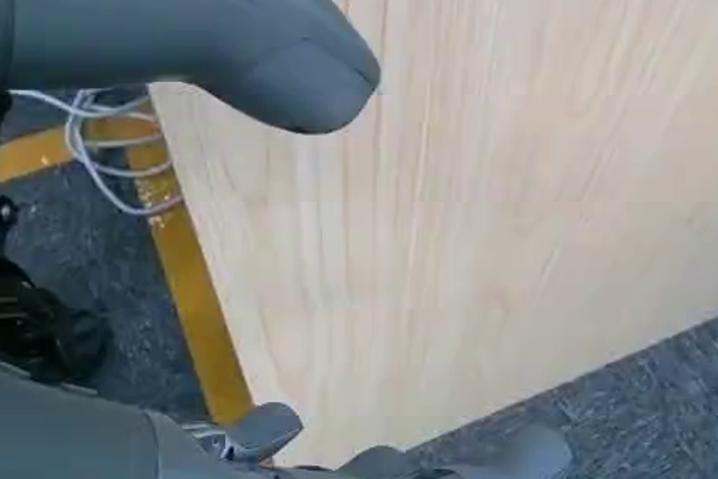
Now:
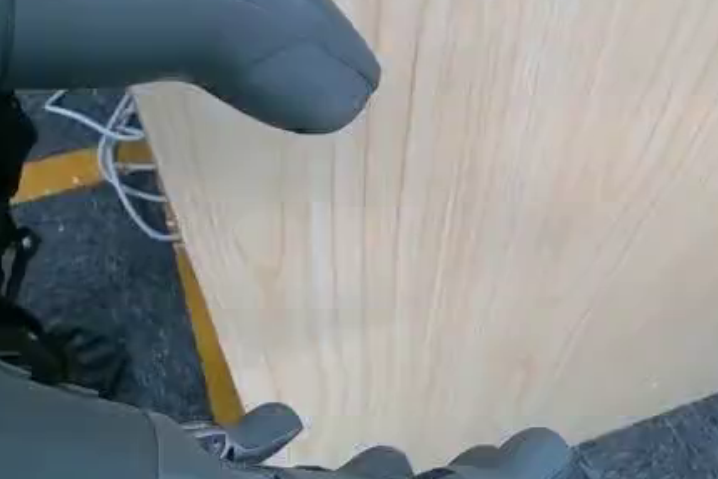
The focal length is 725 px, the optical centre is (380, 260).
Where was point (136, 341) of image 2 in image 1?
[117, 315]
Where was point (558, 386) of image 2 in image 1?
[534, 323]
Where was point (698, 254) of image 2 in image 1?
[660, 181]
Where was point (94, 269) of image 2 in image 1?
[70, 247]
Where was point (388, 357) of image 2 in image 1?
[371, 294]
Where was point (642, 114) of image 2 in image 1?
[599, 35]
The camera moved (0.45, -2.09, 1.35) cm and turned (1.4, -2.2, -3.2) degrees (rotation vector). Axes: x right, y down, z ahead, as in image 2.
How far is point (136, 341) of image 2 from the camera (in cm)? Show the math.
Match in image 1: (117, 315)
Lens distortion: small
Corrected for the turn = (117, 315) rotated by (-1.4, 2.2, 3.2) degrees = (145, 318)
Parallax in y = 318 - 341 = -23 px
Pixels from centre = 318 - 260 = 58 px
Depth = (focal length * move down - pixels from centre * move ahead) / parallax = (725 * (-2.09) - 58 * 1.35) / (-23) = (-1515.25 - 78.3) / (-23) = -1593.55 / (-23) = 69.3 cm
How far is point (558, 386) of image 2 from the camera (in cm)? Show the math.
Match in image 1: (534, 323)
Lens distortion: small
Corrected for the turn = (534, 323) rotated by (-1.4, 2.2, 3.2) degrees = (559, 351)
Parallax in y = 351 - 386 = -35 px
Pixels from centre = 351 - 260 = 91 px
Depth = (focal length * move down - pixels from centre * move ahead) / parallax = (725 * (-2.09) - 91 * 1.35) / (-35) = (-1515.25 - 122.85) / (-35) = -1638.1 / (-35) = 46.8 cm
